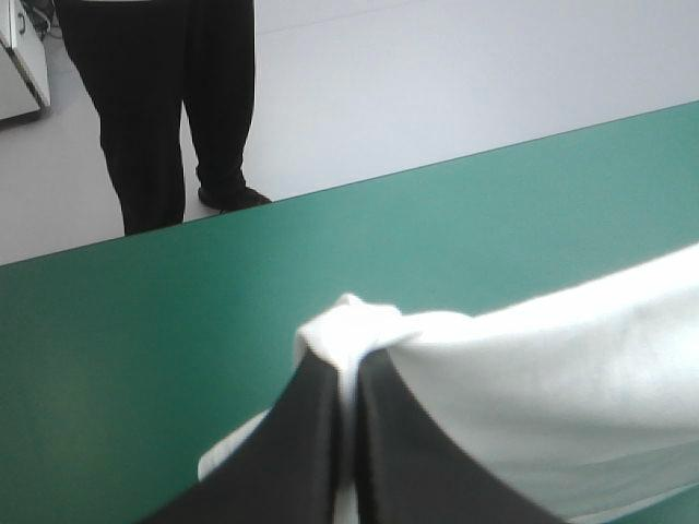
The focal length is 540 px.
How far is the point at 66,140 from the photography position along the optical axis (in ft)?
5.419

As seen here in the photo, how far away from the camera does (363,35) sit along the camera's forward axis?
1833mm

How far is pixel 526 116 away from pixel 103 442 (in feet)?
4.677

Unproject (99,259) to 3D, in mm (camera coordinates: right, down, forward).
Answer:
(-279, 28, 620)

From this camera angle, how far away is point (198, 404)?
51.9cm

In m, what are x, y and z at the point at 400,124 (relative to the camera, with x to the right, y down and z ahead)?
(0.162, -0.325, 1.590)

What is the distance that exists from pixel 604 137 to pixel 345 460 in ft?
2.321

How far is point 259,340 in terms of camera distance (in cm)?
55.5

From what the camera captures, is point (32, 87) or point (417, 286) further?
point (32, 87)

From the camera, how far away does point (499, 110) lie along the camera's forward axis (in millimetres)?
1604

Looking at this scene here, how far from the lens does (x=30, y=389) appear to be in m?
0.534

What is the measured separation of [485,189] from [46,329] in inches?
20.31

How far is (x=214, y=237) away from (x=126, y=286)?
4.29 inches

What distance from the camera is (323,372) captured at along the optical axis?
0.098 metres

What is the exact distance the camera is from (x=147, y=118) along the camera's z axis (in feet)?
3.074

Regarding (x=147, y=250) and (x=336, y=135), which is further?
(x=336, y=135)

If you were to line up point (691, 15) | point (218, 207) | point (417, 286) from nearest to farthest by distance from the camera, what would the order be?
point (417, 286) → point (218, 207) → point (691, 15)

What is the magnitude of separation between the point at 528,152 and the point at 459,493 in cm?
67.9

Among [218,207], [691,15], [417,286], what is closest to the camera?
[417,286]

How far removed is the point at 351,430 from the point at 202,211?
53.56 inches

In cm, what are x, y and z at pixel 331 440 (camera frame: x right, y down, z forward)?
(-0.2, 3.2, 8.5)

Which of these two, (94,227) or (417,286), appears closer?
(417,286)

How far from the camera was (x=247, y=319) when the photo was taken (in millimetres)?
569
